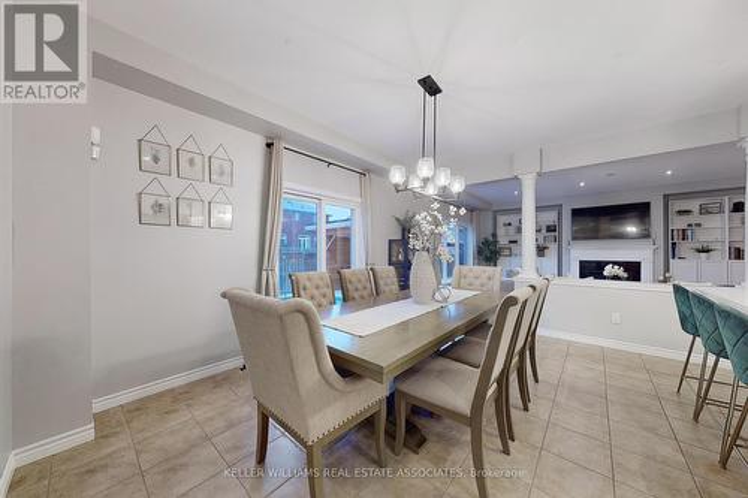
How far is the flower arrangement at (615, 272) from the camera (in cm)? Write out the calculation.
Edges: (602, 272), (628, 274)
Real span ~ 35.6 cm
Span in pixels = sqrt((628 - 602)**2 + (274 - 272)**2) = 26 px
Focal length ~ 290 px
Depth = focal length * real span / span in pixels = 290 * 35.6 / 26 = 397.1 cm
